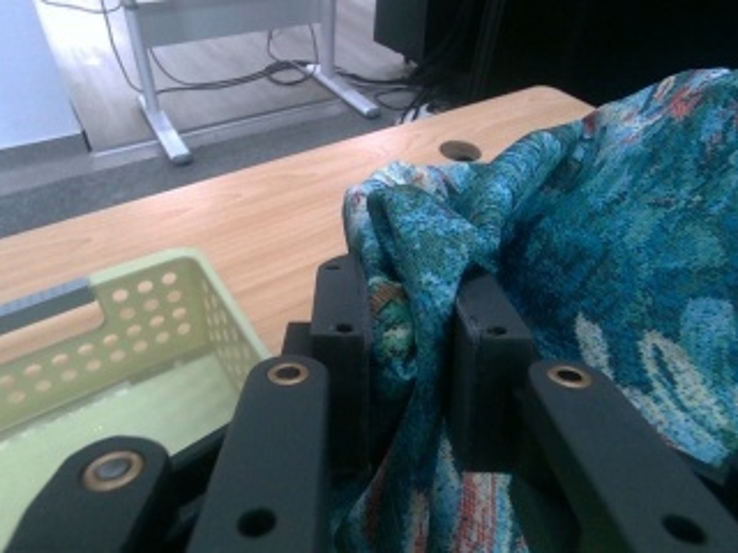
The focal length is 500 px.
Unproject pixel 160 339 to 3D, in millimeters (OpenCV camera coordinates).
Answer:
(-141, 43, 331)

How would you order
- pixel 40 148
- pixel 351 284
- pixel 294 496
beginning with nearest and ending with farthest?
pixel 294 496 < pixel 351 284 < pixel 40 148

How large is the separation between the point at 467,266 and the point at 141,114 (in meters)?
2.045

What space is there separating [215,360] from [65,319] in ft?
0.394

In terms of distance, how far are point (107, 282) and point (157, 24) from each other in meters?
1.695

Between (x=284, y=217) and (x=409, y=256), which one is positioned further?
(x=284, y=217)

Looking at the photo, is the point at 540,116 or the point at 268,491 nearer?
the point at 268,491

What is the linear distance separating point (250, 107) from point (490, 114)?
1.498 meters

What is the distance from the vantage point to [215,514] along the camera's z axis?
49mm

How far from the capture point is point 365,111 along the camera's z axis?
194.9 centimetres

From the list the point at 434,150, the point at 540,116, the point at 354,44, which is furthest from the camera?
the point at 354,44

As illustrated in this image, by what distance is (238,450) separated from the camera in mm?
57

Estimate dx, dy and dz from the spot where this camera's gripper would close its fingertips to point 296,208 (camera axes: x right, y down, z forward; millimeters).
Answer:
(-78, -73, 372)

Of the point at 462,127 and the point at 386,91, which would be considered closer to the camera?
the point at 462,127

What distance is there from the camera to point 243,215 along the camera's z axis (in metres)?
0.471

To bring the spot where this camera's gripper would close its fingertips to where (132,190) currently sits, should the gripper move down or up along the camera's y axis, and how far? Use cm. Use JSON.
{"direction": "up", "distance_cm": 27.3}

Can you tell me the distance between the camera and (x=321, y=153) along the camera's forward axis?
1.842ft

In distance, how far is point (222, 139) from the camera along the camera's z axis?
176.2 cm

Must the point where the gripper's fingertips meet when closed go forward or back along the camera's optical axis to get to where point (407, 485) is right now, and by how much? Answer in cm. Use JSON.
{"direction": "back", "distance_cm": 2.4}

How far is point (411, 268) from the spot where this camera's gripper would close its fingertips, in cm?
2.0

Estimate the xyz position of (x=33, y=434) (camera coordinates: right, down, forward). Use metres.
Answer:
(-0.207, 0.097, 0.298)

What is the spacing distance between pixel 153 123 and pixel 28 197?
491 millimetres

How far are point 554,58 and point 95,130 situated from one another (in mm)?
1582

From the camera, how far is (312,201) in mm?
493

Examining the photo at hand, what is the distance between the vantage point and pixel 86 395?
31.8cm

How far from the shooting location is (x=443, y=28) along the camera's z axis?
1.816 metres

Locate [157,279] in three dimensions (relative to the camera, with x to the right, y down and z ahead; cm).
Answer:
(-13.1, 0.2, 30.5)
